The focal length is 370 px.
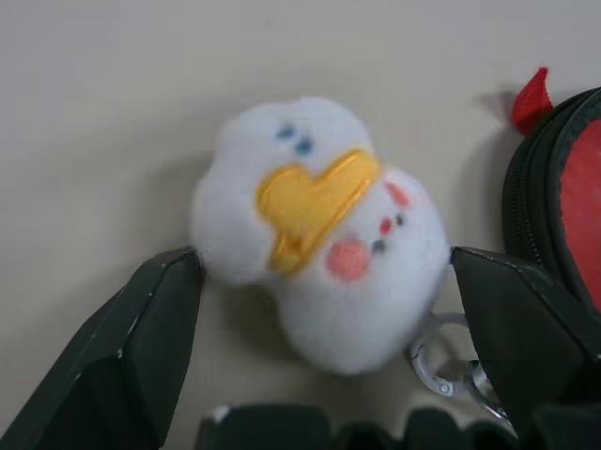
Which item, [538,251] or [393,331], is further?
[538,251]

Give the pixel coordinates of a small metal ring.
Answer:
[434,361]

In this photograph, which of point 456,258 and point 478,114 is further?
point 478,114

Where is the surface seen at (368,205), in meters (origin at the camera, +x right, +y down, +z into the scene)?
(0.017, -0.006, 0.090)

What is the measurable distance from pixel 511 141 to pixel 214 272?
134 mm

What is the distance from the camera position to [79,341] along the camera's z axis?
0.061 meters

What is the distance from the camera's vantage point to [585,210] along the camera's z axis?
0.134m

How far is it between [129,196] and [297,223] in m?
0.064

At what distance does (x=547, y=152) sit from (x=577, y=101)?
1.45 inches

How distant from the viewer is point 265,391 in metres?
0.096

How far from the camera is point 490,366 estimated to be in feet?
0.271

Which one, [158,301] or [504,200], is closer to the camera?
[158,301]

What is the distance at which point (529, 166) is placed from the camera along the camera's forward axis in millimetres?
126

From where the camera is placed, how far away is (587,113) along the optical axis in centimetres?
13.6

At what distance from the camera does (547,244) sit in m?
0.110

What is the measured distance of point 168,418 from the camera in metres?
0.072

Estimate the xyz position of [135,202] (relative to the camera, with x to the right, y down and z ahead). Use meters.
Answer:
(-0.051, -0.009, 0.116)

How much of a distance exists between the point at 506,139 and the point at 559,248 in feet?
0.206

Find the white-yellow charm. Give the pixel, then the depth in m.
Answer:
(324, 249), 0.085 m
